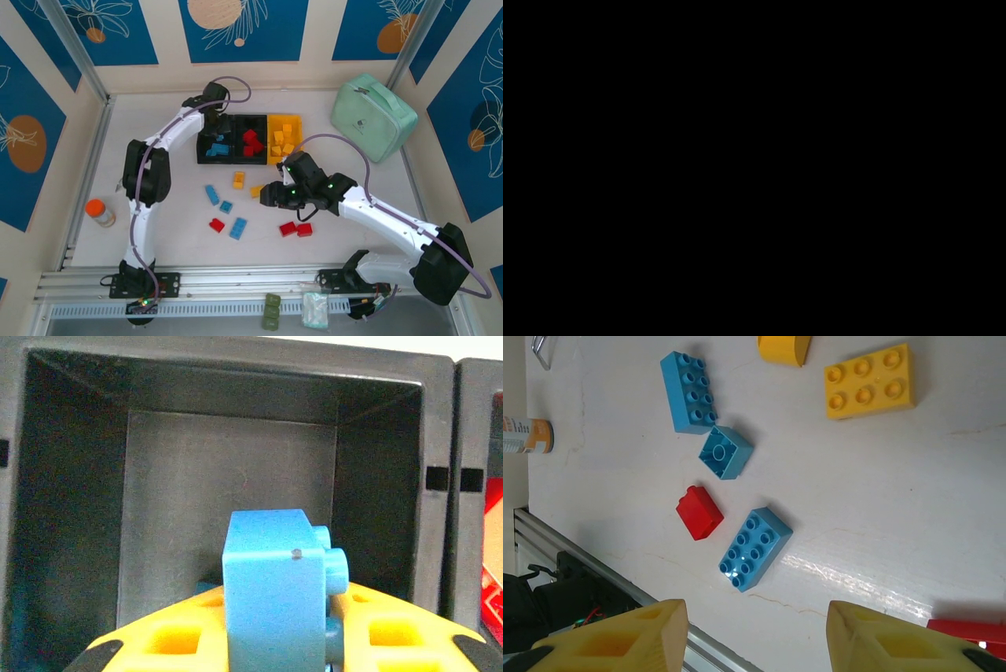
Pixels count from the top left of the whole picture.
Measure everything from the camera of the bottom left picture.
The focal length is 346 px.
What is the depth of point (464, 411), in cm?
9.5
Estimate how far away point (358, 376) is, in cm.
9.1
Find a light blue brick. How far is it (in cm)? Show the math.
Location: (272, 587)
Opposite edges: (224, 599), (328, 596)
Size in pixels = √((328 − 224)² + (599 − 596)²) = 104 px
Actual size ≈ 2.1 cm
Distance from the camera = focal length × actual size ÷ size in pixels = 346 × 2.1 ÷ 104 = 7.0 cm
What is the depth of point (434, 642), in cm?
6.3
